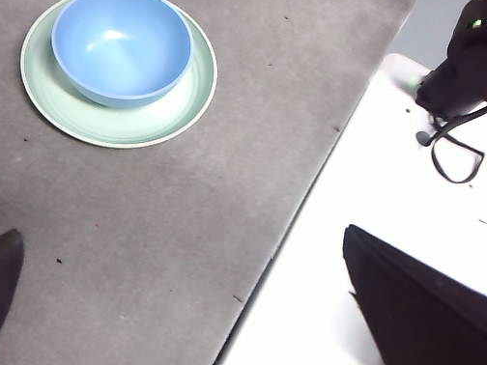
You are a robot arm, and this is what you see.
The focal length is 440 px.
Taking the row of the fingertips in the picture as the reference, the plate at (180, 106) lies above it.
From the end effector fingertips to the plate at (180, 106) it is 13.7 inches.
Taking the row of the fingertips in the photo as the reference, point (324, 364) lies below it.
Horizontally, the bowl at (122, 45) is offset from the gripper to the left.
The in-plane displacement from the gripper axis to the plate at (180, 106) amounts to 0.2 inches to the left and 2.6 inches down.
